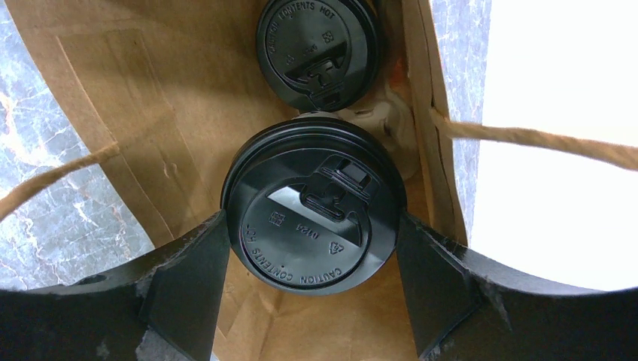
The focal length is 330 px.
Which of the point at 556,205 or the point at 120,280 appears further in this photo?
the point at 556,205

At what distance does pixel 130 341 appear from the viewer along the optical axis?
67 millimetres

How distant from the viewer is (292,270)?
6.04 inches

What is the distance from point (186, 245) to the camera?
0.10 metres

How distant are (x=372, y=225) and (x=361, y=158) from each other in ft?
0.10

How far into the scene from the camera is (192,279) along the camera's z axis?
98 millimetres

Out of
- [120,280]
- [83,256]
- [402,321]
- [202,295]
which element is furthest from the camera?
[83,256]

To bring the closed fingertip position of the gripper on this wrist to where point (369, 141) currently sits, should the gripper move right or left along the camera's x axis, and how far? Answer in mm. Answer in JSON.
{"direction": "right", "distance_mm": 24}

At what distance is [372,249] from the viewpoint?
5.76 inches

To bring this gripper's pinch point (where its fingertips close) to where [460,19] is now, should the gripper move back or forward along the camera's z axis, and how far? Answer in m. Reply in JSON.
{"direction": "forward", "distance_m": 0.358}

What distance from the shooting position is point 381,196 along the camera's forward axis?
0.453 feet

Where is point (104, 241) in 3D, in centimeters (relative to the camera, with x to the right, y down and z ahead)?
(-17.4, 4.9, 26.5)

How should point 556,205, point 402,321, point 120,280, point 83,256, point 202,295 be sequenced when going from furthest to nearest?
point 556,205 → point 83,256 → point 402,321 → point 202,295 → point 120,280

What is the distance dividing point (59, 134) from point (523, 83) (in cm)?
66.0

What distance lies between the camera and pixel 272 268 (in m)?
0.15

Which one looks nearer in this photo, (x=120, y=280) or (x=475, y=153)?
(x=120, y=280)

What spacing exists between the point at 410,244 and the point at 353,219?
28 millimetres

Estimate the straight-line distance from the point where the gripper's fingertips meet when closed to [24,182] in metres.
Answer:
0.22

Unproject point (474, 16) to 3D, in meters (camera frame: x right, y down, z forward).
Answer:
(0.258, -0.271, 0.530)

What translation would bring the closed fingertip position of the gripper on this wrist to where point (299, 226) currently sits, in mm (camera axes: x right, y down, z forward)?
(-7, 3, -5)

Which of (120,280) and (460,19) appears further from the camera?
(460,19)

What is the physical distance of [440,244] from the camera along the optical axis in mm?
102

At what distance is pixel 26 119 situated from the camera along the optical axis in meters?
0.22

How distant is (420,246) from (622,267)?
63.0 centimetres

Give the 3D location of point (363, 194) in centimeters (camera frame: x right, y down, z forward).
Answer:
(2.0, 0.5, 13.8)

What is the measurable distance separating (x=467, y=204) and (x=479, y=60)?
270mm

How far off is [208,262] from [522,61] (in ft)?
2.12
